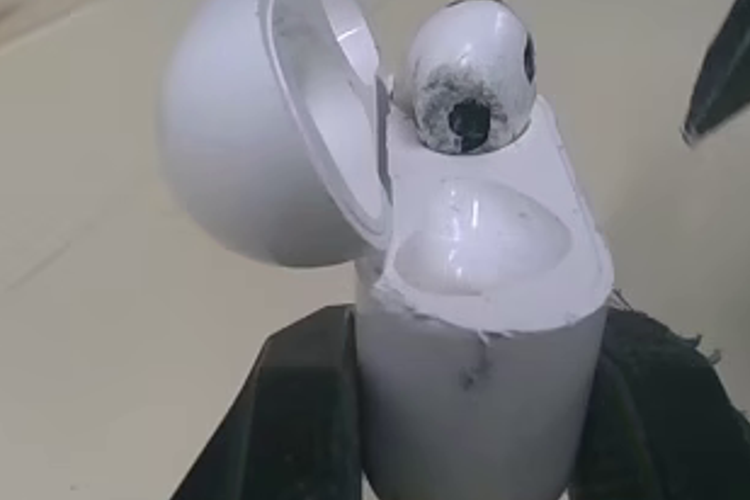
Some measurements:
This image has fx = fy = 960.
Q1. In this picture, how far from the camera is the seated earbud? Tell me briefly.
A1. Roughly 8.4 cm from the viewpoint.

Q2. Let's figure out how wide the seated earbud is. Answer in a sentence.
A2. I'd estimate 1.2 cm.

